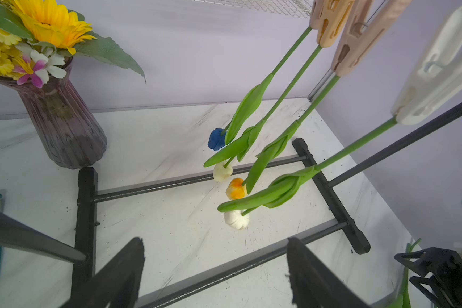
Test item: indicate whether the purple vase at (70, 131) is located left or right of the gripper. left
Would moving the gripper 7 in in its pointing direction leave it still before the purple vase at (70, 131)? Yes
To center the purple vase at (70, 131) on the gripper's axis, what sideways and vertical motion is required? 10.0 in to the left, then 1.2 in down
